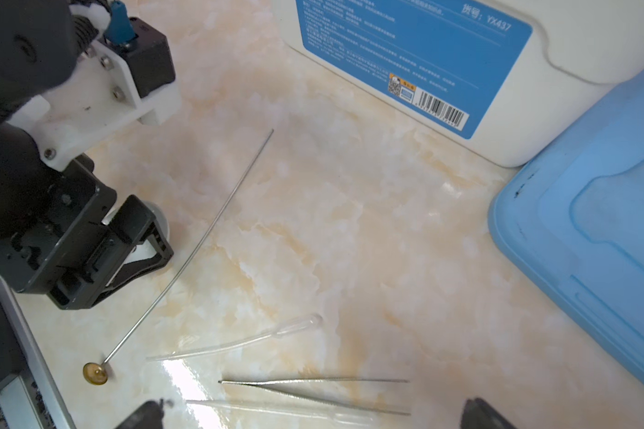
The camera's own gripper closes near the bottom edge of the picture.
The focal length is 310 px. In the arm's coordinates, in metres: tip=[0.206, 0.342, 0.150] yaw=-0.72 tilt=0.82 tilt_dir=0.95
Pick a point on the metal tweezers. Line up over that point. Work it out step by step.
Metal tweezers: pixel (260, 384)
Where the gripper would land: (327, 385)
Offset right in the picture ≈ -0.051 m
Offset up in the picture ≈ 0.001 m
Picture right, in the arm's axes = (cos(yaw), sin(yaw)) = (cos(-0.72), sin(-0.72)) = (0.752, -0.659)
Picture up, in the arm's axes = (-sin(yaw), cos(yaw)) = (0.659, 0.752)
Move = offset right * picture right + offset up * picture up = -0.051 * (0.752, -0.659) + 0.001 * (0.659, 0.752) = (-0.038, 0.034) m
New position = tip + move = (0.206, 0.342) + (-0.038, 0.034) = (0.168, 0.376) m
Distance to move = sqrt((-0.038)^2 + 0.034^2) = 0.051 m
Lined up before the move (within 0.02 m)? 0.051 >= 0.02, so no
